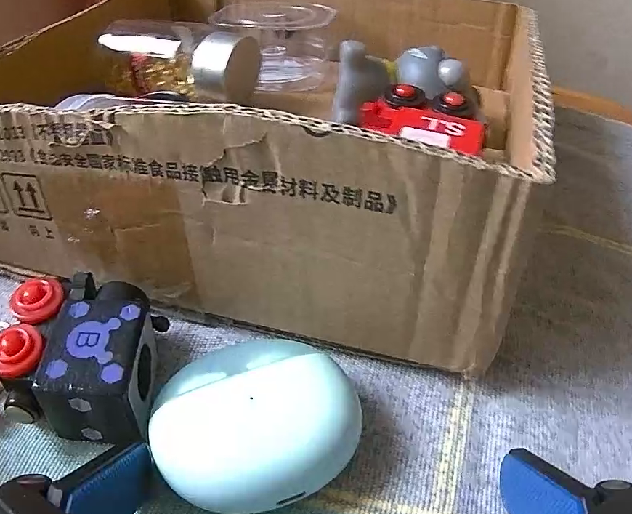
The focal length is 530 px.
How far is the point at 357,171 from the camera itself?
13.1 centimetres

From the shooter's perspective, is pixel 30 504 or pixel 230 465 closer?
pixel 30 504

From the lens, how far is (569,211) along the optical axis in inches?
9.68

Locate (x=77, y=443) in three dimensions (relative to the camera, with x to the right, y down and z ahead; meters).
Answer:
(-0.075, 0.056, 0.150)

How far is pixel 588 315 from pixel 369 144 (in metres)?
0.125

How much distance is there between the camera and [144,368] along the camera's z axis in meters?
0.153

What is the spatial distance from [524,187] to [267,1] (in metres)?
0.290

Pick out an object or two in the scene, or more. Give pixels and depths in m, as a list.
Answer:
- mint earbud case [255,426]: 0.131 m

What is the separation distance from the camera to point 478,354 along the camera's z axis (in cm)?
15.5

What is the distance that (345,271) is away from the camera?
151 millimetres

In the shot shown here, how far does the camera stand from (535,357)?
177 millimetres

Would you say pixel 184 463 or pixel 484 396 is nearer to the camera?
pixel 184 463

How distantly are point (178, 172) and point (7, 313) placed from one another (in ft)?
0.347

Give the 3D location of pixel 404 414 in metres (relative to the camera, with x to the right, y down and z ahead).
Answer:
(0.027, 0.048, 0.160)

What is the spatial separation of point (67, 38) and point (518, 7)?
0.269 m

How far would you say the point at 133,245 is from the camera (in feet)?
0.561

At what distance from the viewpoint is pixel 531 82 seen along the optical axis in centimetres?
17.3

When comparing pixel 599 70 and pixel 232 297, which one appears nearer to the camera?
pixel 232 297
